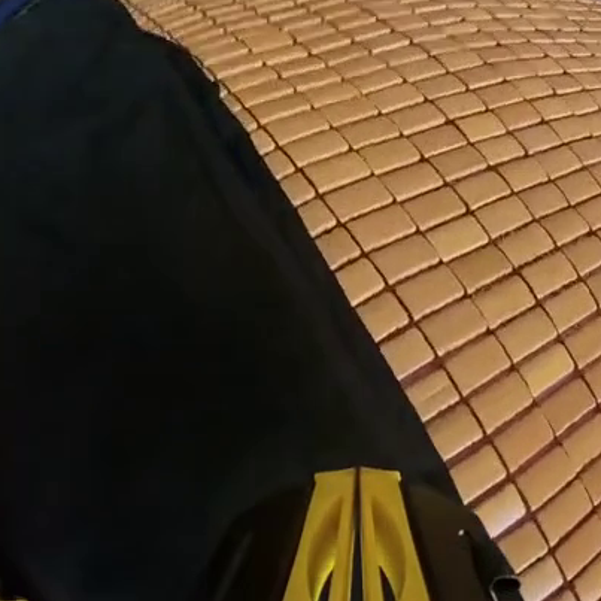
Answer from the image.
Q: From where this photo was taken, how far away is the spot at (x=474, y=454) (centimeters)?
A: 19.2
Q: From where this photo was taken, how far away is the spot at (x=582, y=293) (centimeters)?
A: 23.4
Q: From where this photo was taken, how far away is the spot at (x=243, y=369) (centimeters)?
A: 21.4
Q: From where this photo was taken, how far away is the spot at (x=576, y=264) (centimeters)?
A: 24.3
Q: From where this photo was taken, how far away is the spot at (x=84, y=427) (centimeters)?
A: 20.6
